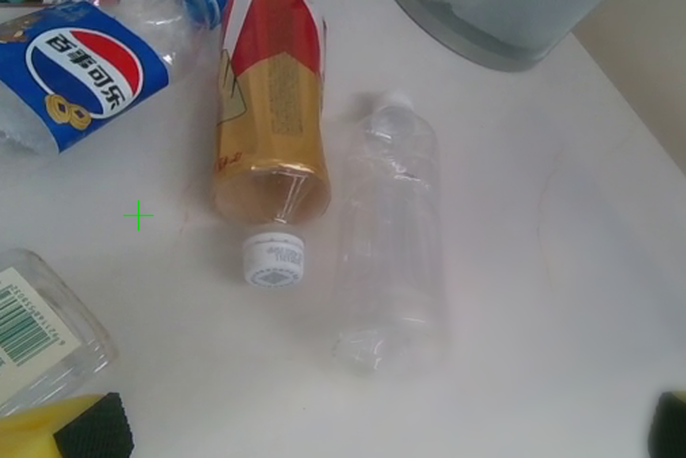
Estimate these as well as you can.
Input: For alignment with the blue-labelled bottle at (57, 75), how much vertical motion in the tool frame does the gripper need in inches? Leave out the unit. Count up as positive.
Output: +1.0
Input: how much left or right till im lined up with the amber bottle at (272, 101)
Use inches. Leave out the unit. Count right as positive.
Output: -2.3
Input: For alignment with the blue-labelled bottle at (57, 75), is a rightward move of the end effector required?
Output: no
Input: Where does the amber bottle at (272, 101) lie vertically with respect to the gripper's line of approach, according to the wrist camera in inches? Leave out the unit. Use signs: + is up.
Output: +0.3
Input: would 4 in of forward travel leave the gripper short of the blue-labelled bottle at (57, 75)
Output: yes
